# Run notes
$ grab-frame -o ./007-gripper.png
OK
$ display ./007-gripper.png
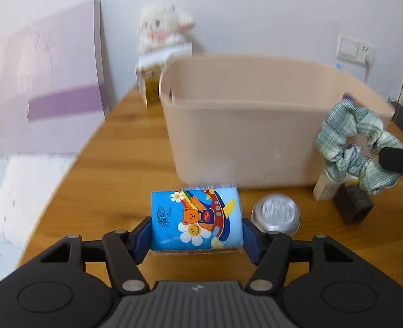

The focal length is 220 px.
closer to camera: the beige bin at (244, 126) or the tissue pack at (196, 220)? tissue pack
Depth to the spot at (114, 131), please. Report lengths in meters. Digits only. 0.377
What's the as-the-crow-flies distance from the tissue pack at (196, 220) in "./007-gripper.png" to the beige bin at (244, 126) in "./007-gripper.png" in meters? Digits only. 0.093
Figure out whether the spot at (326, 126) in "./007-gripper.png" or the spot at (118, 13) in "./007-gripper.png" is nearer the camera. spot at (326, 126) in "./007-gripper.png"
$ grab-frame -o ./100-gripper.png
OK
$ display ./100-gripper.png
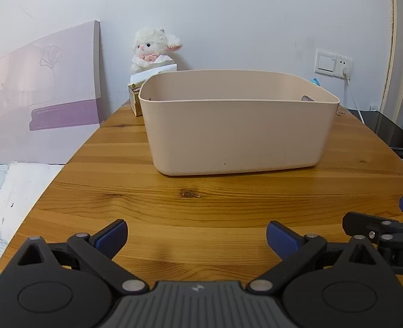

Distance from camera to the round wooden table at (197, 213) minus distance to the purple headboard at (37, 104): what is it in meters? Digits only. -0.412
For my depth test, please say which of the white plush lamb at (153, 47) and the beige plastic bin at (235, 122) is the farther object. white plush lamb
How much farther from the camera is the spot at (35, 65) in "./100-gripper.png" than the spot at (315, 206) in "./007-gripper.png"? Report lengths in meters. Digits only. 0.375
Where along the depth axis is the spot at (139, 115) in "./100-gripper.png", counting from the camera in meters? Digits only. 0.527
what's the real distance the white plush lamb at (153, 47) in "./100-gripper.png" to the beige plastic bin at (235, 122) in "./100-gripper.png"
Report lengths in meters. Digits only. 0.477
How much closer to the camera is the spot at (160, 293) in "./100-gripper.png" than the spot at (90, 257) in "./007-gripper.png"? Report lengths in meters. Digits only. 0.033
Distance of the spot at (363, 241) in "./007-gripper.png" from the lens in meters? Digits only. 0.189
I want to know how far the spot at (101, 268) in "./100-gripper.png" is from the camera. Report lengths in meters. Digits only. 0.066
